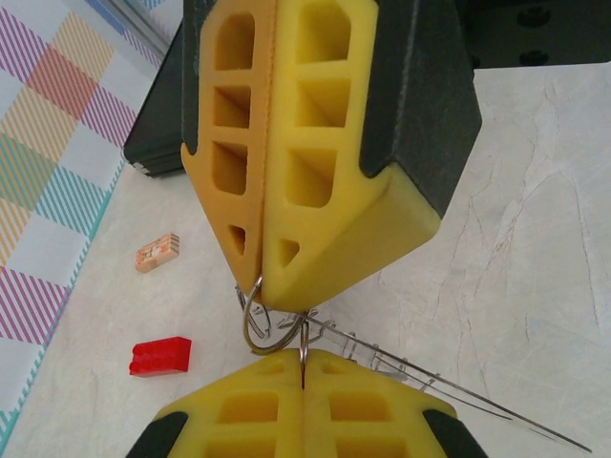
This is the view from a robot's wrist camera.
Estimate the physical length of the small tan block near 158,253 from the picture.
6.3 centimeters

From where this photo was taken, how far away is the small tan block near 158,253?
45.7 centimeters

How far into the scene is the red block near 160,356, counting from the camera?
36.9 centimeters

